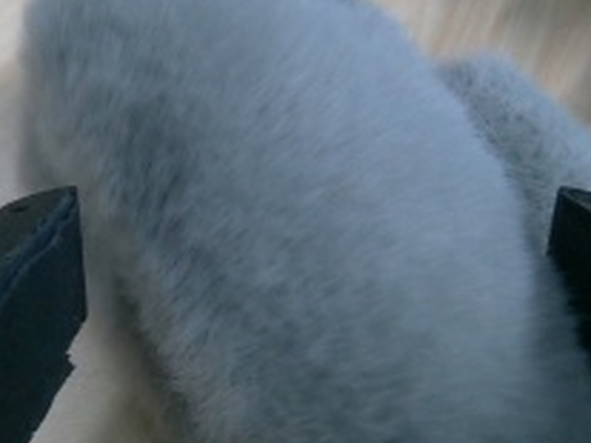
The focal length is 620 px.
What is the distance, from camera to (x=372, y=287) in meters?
0.084

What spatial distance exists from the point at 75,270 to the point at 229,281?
2.3 cm

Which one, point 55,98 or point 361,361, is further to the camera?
point 55,98

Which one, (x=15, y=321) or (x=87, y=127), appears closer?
(x=15, y=321)

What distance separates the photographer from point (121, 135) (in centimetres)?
9.8

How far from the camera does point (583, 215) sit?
0.090 meters

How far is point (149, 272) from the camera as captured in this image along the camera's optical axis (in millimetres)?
95

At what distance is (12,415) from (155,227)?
3.4 cm

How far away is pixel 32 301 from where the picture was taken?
2.99 inches

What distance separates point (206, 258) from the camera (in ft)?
0.299

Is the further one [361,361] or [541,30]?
[541,30]

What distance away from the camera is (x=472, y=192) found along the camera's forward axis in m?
0.097

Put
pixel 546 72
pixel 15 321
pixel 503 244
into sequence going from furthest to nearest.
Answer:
pixel 546 72
pixel 503 244
pixel 15 321

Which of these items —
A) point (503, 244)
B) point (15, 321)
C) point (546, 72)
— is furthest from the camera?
point (546, 72)

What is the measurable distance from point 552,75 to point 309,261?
0.546 feet

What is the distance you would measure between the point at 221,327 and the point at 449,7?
17.2 centimetres

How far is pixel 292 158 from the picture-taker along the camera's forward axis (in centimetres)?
9.1

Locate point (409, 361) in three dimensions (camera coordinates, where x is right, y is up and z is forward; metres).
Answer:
(0.014, -0.018, 0.081)

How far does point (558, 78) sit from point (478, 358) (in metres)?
0.164

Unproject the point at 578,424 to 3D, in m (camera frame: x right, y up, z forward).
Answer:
(0.036, -0.026, 0.083)

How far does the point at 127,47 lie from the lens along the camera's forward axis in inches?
4.06

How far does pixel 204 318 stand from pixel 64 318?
0.064ft

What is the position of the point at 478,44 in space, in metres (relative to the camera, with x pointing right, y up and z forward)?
(0.063, 0.061, 0.214)
